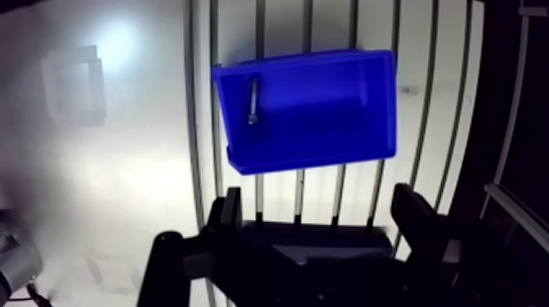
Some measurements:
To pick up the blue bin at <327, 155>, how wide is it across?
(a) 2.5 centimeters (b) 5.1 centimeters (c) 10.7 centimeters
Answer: (c)
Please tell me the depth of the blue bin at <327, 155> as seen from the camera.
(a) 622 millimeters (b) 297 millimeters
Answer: (b)
